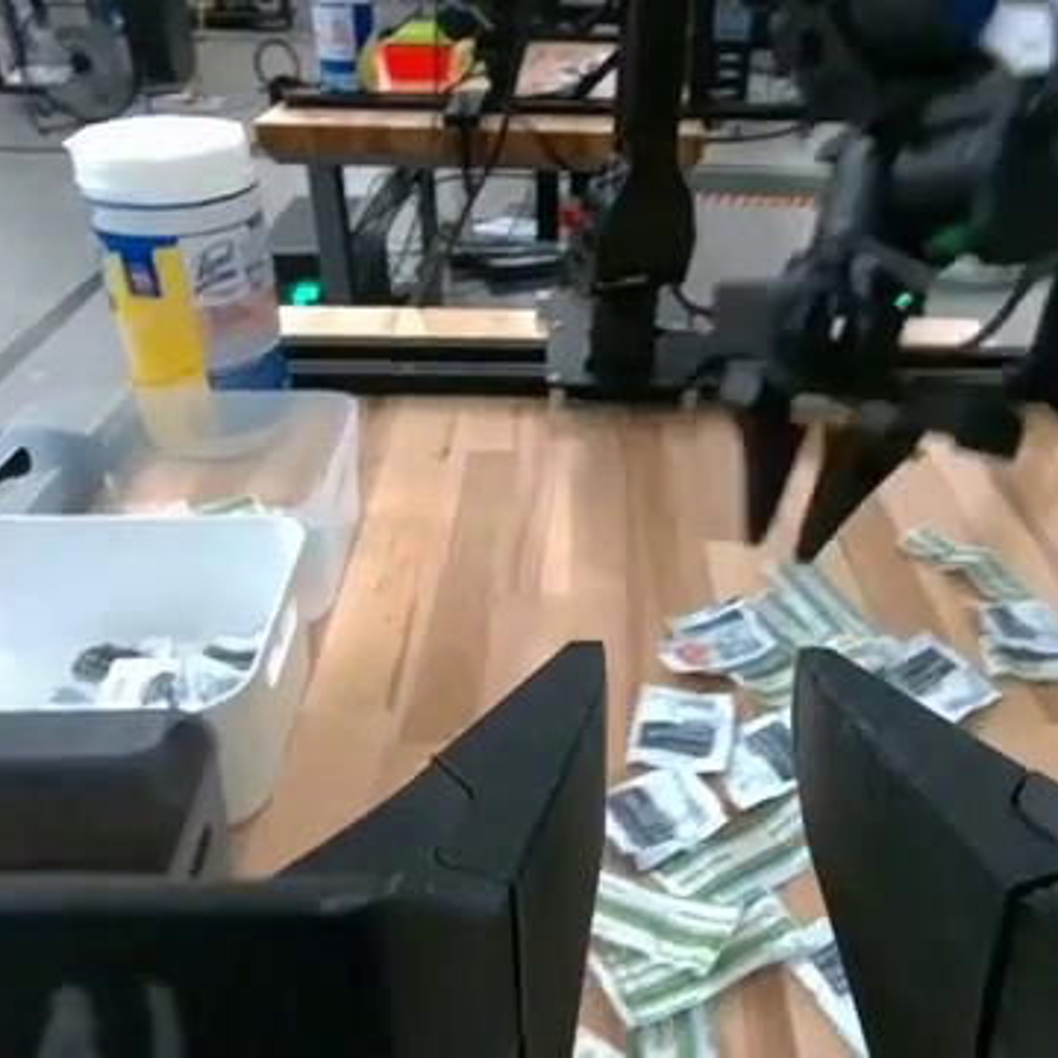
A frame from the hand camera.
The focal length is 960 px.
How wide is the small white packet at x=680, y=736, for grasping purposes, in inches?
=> 2.0 inches.
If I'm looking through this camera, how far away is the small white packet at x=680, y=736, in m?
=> 0.473 meters.
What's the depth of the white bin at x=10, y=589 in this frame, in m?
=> 0.485 meters.
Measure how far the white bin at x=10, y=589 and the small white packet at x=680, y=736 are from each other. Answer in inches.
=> 13.8 inches.
